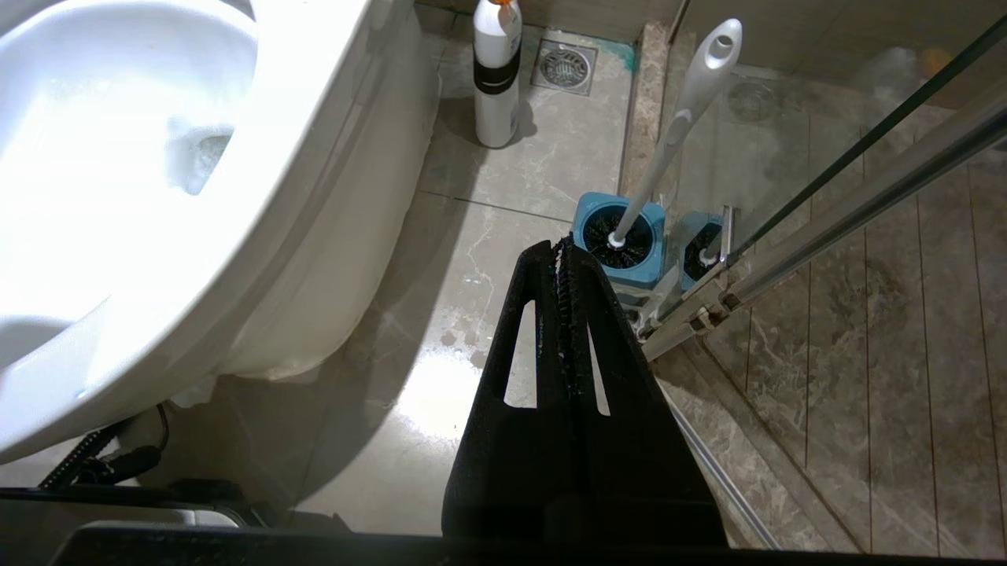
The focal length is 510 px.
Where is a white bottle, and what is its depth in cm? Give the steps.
Position in the image: (496, 74)
Edges: (473, 74), (518, 74)
Apparent size = 518 - 473 = 45 px
True size ≈ 5.8 cm
Distance from the camera = focal length · true size / apparent size = 510 · 5.8 / 45 = 65.7 cm
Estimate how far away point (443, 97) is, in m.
0.830
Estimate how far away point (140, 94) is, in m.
0.503
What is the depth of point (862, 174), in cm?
24.9
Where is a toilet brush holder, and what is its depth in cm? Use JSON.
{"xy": [618, 243], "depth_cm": 56.8}
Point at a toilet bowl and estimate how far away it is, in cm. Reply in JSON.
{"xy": [260, 237], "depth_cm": 33.0}
